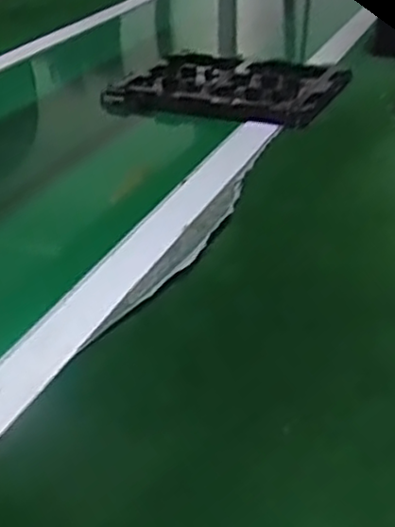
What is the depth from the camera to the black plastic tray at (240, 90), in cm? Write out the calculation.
Edge pixels: (117, 82), (332, 99)
Real span parallel to the image plane ≈ 27.0 cm
Span in the image = √((332 - 117)² + (99 - 82)²) = 216 px
Focal length ≈ 750 px
Distance = focal length × real span / span in the image = 750 × 27.0 / 216 = 93.8 cm
